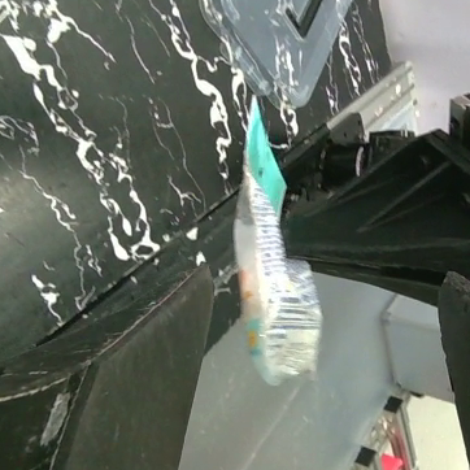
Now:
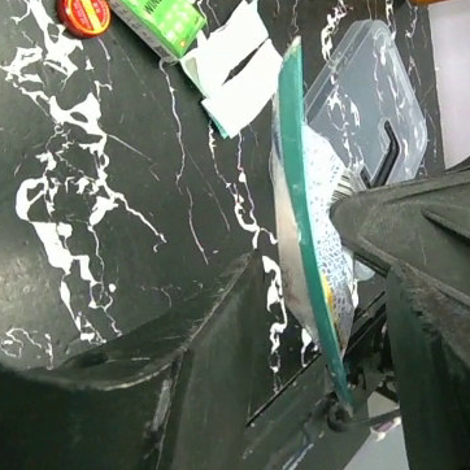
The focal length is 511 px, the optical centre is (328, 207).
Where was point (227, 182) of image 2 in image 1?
[162, 14]
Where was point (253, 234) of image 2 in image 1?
[192, 61]
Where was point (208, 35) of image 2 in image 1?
out of view
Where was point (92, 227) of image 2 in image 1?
[52, 44]
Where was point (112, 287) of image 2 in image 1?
[75, 93]
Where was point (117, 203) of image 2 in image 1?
[69, 26]
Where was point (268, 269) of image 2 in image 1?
[207, 92]
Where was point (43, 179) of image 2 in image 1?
[5, 2]
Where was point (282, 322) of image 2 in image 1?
[226, 138]
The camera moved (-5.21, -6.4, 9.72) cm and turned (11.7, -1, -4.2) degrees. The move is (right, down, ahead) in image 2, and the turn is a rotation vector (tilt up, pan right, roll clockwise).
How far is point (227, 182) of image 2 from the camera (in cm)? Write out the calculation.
Same point in image 1: (162, 14)
Lens distortion: small
Corrected for the turn = (162, 14) rotated by (-11.7, 1, 4.2) degrees = (191, 116)
Parallax in y = 116 − 182 = -66 px
Pixels from centre = 116 − 207 = -91 px
Depth = (focal length × move down − pixels from centre × move ahead) ÷ parallax = (511 × (-6.4) − (-91) × 9.72) ÷ (-66) = (-3270.4 − (-884.52)) ÷ (-66) = -2385.88 ÷ (-66) = 36.1 cm
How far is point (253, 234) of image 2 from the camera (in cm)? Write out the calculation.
Same point in image 1: (192, 61)
Lens distortion: small
Corrected for the turn = (192, 61) rotated by (-11.7, 1, 4.2) degrees = (213, 161)
Parallax in y = 161 − 234 = -73 px
Pixels from centre = 161 − 207 = -46 px
Depth = (focal length × move down − pixels from centre × move ahead) ÷ parallax = (511 × (-6.4) − (-46) × 9.72) ÷ (-73) = (-3270.4 − (-447.12)) ÷ (-73) = -2823.28 ÷ (-73) = 38.7 cm
